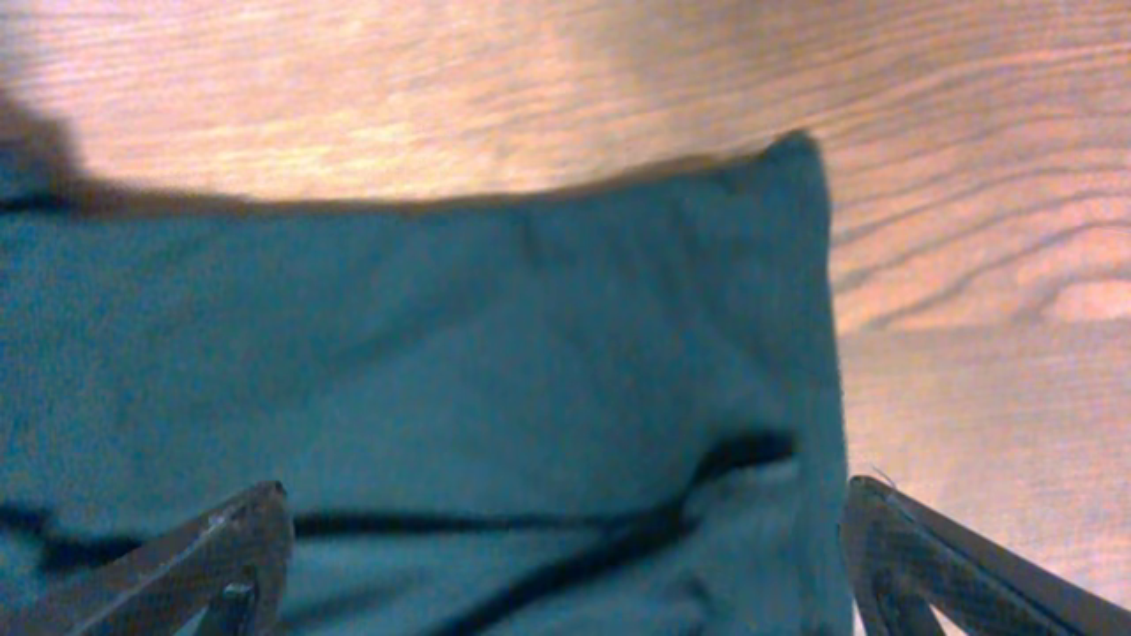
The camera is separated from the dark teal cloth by 0.286 meters.
